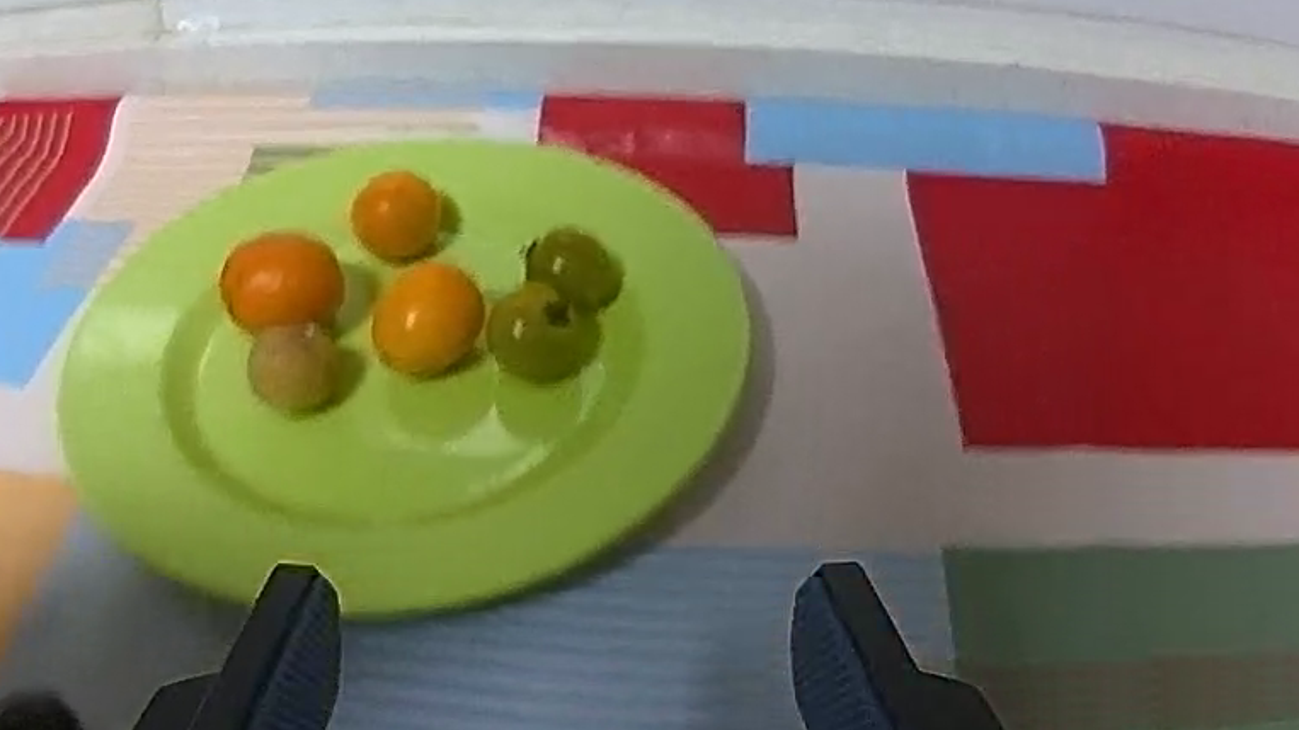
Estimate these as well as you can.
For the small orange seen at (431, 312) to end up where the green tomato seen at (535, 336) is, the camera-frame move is 31 mm to the right, 7 mm down and 3 mm back.
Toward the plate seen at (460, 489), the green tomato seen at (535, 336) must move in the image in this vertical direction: down.
